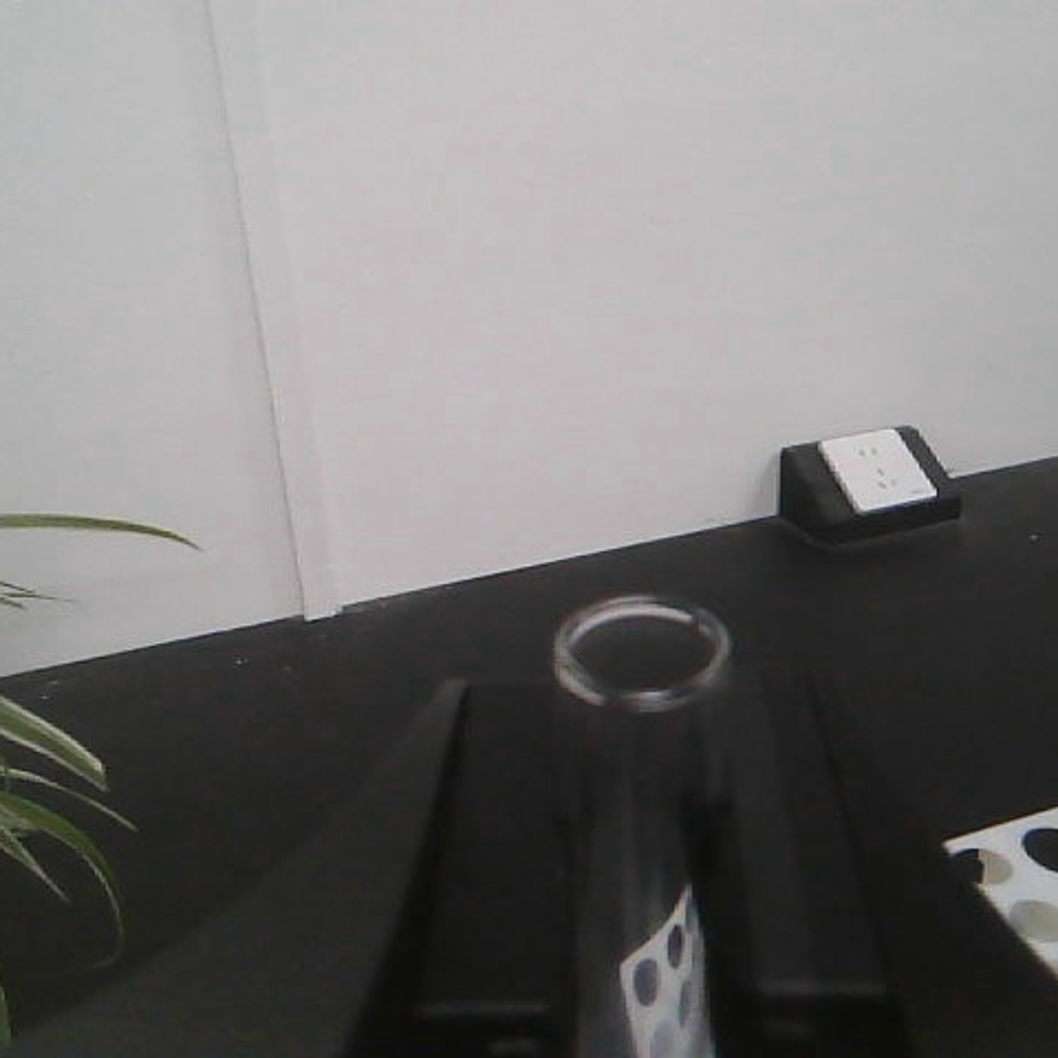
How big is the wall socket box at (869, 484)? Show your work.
Real size ≈ 15.7 cm
Edge pixels: (779, 502), (941, 470)
Apparent size = √((941 - 779)² + (502 - 470)²) = 165 px
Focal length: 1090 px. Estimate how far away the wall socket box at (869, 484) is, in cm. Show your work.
Depth = focal length × real size / apparent size = 1090 × 15.7 / 165 = 103.7 cm
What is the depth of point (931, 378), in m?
1.083
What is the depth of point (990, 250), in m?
1.063
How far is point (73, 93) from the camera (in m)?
0.716
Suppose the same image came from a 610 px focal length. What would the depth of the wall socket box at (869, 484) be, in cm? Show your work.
Depth = focal length × real size / apparent size = 610 × 15.7 / 165 = 58.0 cm
